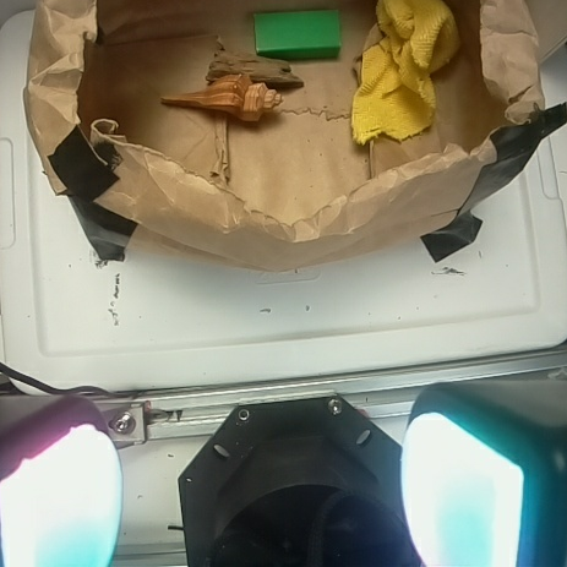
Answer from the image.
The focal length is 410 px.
Question: Along its longest axis, how long is the green block (centimeters)? Roughly is fine. Reply in plain English.
Answer: The real-world length of the green block comes to approximately 6 cm.

Question: How about the green block, does it exceed 7 cm across?
Answer: No.

Question: Where along the depth axis is the green block, counting from the camera (centimeters)? Roughly is fine. Reply in plain English.
Answer: Relative to the camera, the green block sits at a depth of 28 cm.

Question: What is the distance between the green block near column 287, row 34 and the shell near column 233, row 94, measured point to point (centimeters)? Roughly is fine. Reply in plain English.
Answer: A straight line from the green block near column 287, row 34 to the shell near column 233, row 94 would be 7 cm long.

